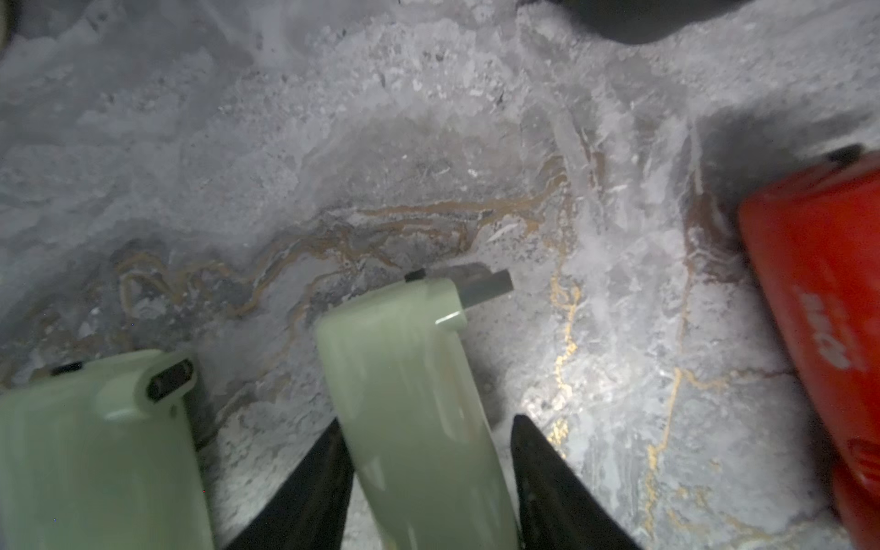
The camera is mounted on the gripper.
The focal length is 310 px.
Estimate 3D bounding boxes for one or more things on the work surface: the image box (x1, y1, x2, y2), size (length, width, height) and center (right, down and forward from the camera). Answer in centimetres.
1. black object: [146, 359, 194, 402]; [0.6, 0.3, 2.0]; [-7.8, 2.8, 9.3] cm

